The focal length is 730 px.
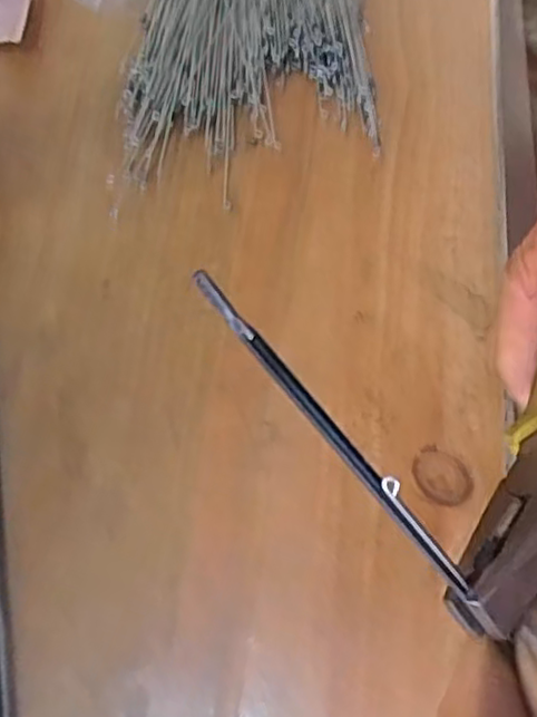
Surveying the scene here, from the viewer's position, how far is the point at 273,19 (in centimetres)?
31.2

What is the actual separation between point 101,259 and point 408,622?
17.0 cm

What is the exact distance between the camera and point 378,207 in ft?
0.937

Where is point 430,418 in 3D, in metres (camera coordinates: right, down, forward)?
(0.057, 0.020, 0.258)

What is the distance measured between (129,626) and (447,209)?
18.3 centimetres

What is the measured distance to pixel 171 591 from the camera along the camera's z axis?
258 millimetres

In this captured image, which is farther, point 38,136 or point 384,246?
point 38,136

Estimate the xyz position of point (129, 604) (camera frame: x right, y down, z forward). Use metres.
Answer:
(-0.043, 0.077, 0.258)

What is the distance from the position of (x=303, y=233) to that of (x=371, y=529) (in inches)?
4.37

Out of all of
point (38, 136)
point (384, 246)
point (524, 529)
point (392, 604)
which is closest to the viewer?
point (524, 529)

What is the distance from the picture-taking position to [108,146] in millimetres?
305

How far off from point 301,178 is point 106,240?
0.081 m

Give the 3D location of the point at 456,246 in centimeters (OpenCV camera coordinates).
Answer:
(7.3, -4.3, 27.6)

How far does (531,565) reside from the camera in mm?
145

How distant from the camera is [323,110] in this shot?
301mm

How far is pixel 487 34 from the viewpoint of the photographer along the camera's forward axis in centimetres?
30.5

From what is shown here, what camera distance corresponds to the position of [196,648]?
0.251 m

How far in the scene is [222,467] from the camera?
0.863 ft

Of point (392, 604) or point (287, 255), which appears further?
point (287, 255)

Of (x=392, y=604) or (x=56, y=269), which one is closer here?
(x=392, y=604)

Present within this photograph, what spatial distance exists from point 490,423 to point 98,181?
0.596 ft

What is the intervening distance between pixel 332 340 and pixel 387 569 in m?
0.078

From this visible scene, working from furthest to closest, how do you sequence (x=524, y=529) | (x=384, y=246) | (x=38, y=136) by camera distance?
(x=38, y=136) > (x=384, y=246) > (x=524, y=529)
